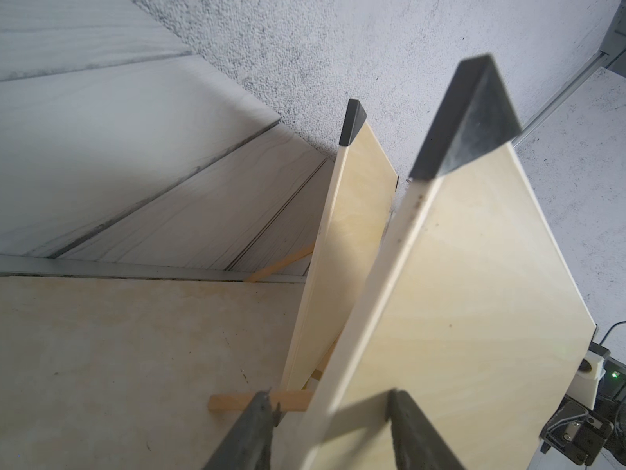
- farther of the point at (400, 310) and the point at (540, 129): The point at (540, 129)
- more distant: the point at (416, 176) or the point at (90, 400): The point at (90, 400)
- viewer distance to the point at (562, 194): 30.5 inches
